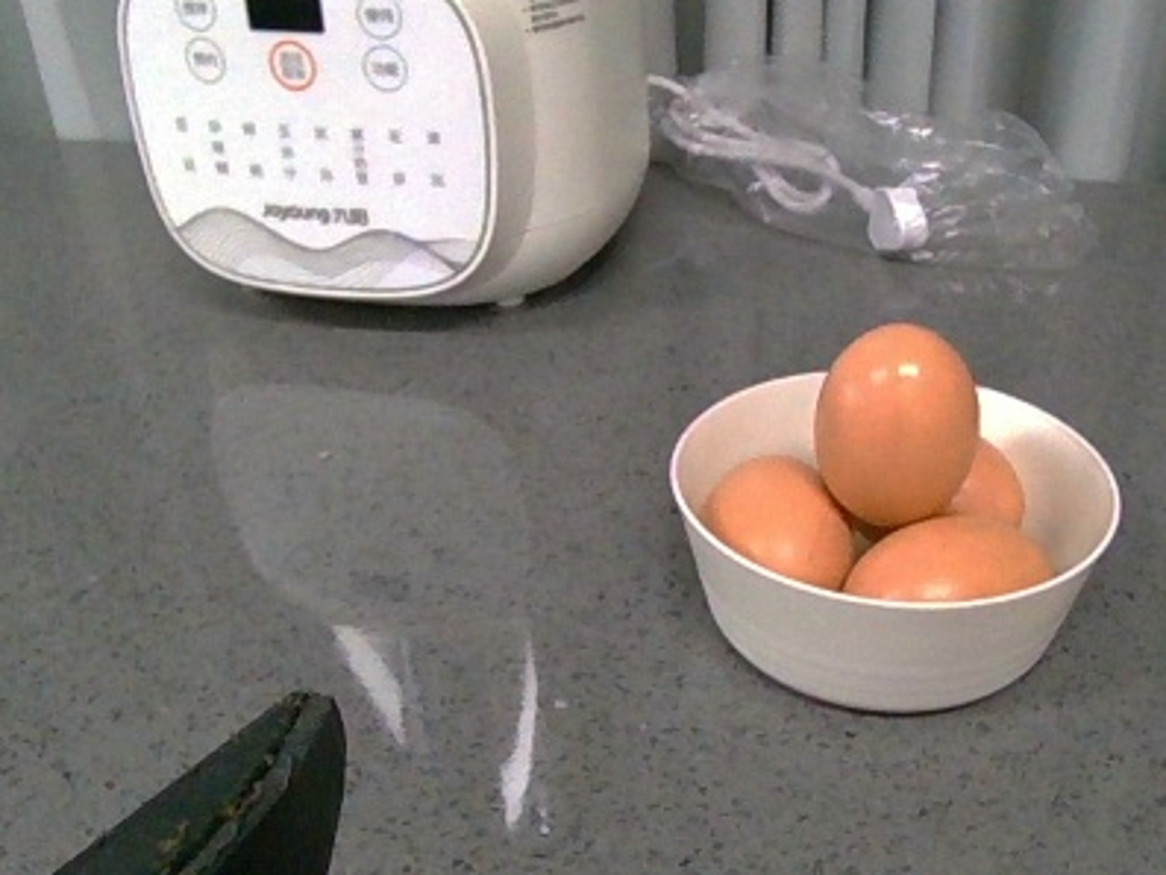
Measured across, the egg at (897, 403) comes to 41mm.
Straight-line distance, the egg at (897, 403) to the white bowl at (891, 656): 62mm.
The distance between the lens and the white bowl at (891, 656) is 281mm.
